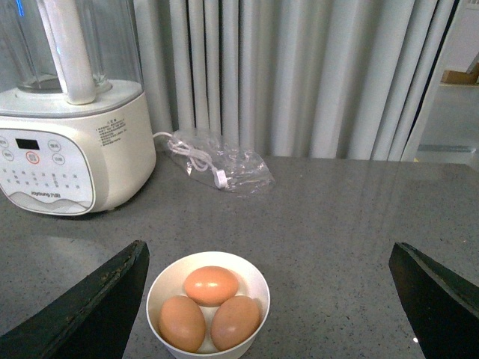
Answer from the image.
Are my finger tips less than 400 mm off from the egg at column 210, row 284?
yep
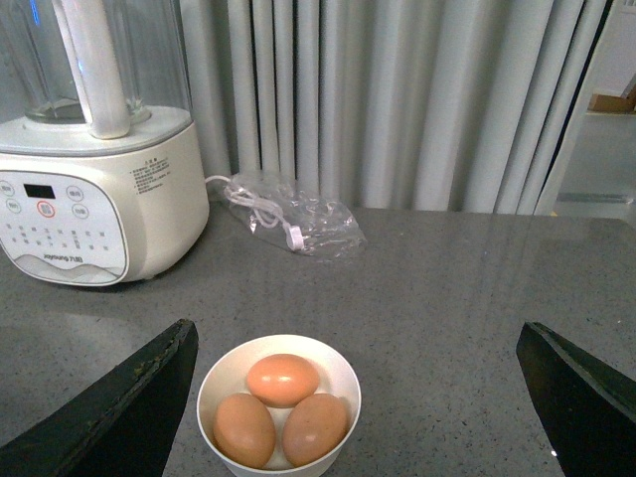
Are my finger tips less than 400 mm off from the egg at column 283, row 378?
yep
